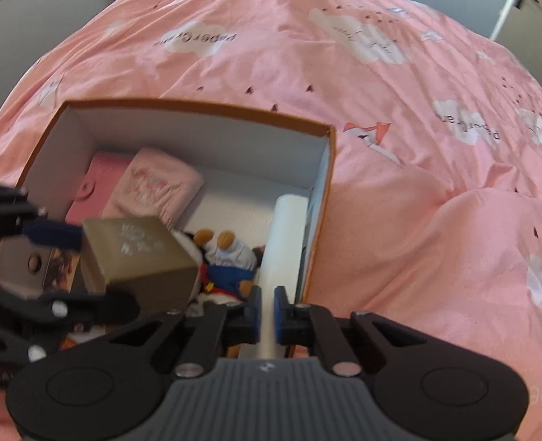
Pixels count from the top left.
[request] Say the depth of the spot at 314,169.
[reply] approximately 26.3 centimetres
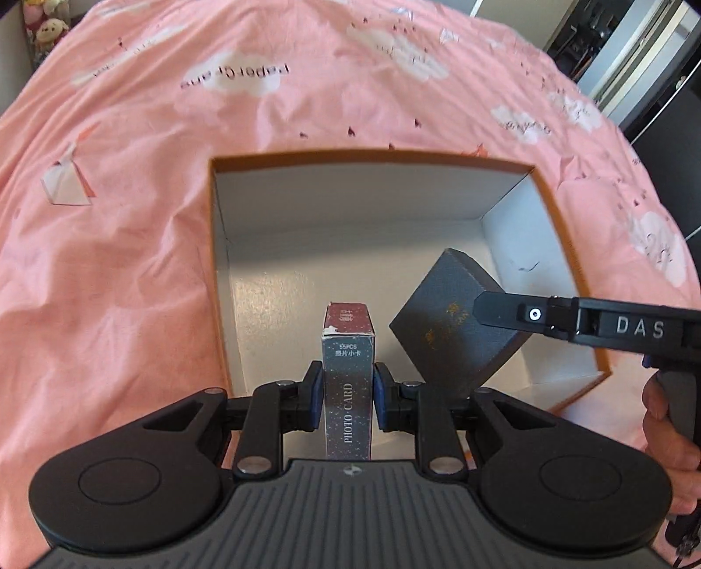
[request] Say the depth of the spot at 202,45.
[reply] approximately 36.9 centimetres
